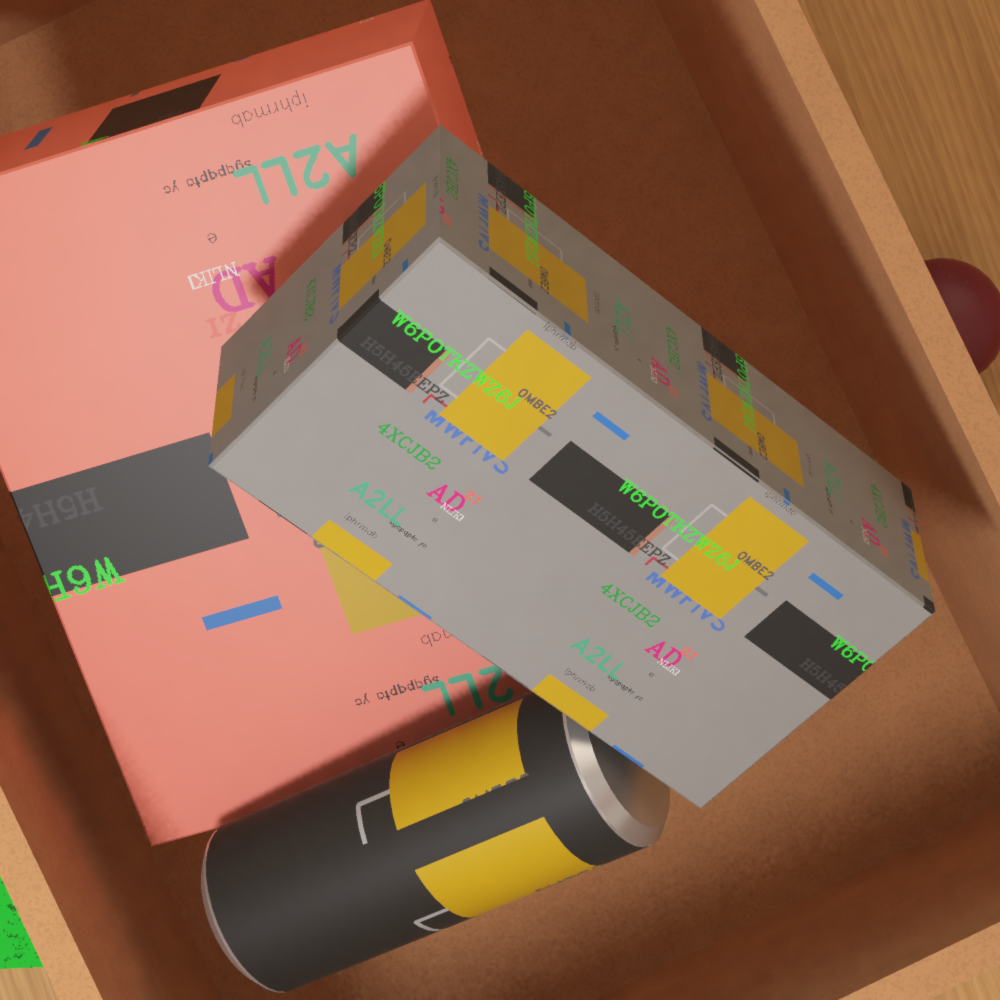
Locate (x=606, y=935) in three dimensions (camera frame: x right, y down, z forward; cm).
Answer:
(3.6, 14.7, 111.6)

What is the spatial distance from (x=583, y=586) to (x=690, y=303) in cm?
26.1

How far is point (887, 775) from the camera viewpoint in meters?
1.117

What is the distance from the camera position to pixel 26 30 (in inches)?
43.99

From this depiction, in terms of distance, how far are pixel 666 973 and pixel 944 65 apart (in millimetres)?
321

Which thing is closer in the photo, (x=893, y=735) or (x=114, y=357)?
(x=114, y=357)

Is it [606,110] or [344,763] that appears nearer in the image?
[344,763]

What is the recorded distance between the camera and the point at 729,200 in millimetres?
1120

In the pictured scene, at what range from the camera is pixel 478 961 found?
1.116m

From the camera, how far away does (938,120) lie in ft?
3.688

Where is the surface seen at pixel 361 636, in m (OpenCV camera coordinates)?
(-0.040, 0.040, 0.965)

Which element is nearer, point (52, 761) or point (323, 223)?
point (323, 223)

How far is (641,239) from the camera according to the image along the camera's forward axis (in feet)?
3.675

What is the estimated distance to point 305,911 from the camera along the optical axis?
94.6 centimetres

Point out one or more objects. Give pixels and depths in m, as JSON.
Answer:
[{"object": "box", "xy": [568, 473], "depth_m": 0.857}]

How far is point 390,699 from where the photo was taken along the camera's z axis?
38.23 inches

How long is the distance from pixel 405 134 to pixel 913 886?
0.295m

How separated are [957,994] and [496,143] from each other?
1.077ft
